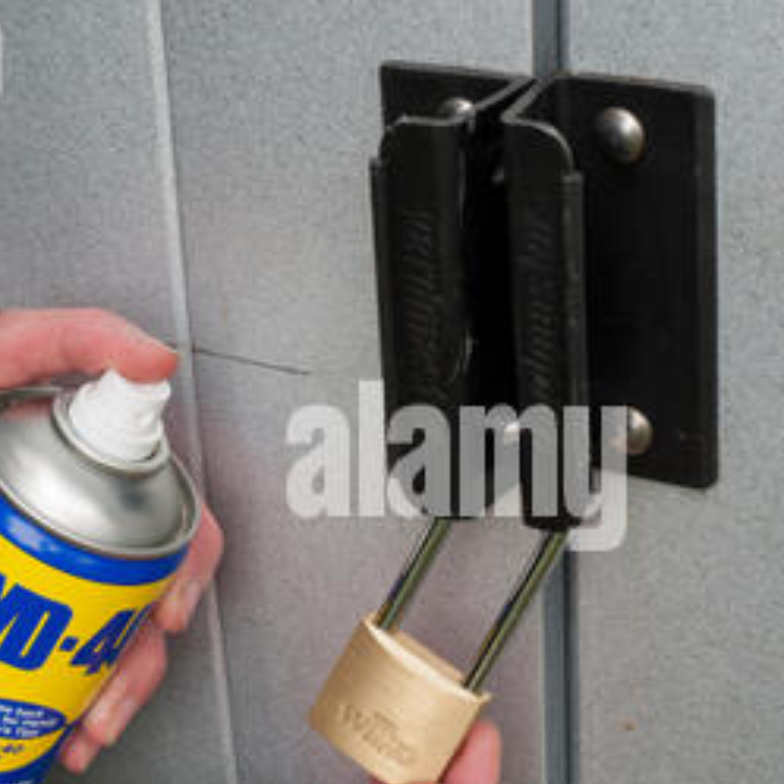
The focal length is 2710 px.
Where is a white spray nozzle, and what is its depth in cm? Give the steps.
Pixel: (121, 417)
Edges: (70, 407), (165, 432)
Size in pixels = √((165 − 70)² + (432 − 407)²) = 98 px
Actual size ≈ 2.6 cm
Depth = focal length × actual size ÷ size in pixels = 2710 × 2.6 ÷ 98 = 71.9 cm
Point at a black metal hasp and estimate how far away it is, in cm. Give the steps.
Pixel: (552, 253)
Edges: (414, 64), (706, 486)
Size in pixels = √((706 − 414)² + (486 − 64)²) = 513 px
Actual size ≈ 12.6 cm
Depth = focal length × actual size ÷ size in pixels = 2710 × 12.6 ÷ 513 = 66.6 cm
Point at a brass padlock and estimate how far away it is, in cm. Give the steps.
Pixel: (414, 681)
Edges: (354, 760), (549, 533)
Size in pixels = √((549 − 354)² + (760 − 533)²) = 299 px
Actual size ≈ 7.9 cm
Depth = focal length × actual size ÷ size in pixels = 2710 × 7.9 ÷ 299 = 71.6 cm
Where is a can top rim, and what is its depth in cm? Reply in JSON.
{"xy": [92, 461], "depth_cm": 72.1}
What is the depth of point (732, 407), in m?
0.688
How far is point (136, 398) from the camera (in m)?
0.721
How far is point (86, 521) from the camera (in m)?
0.716
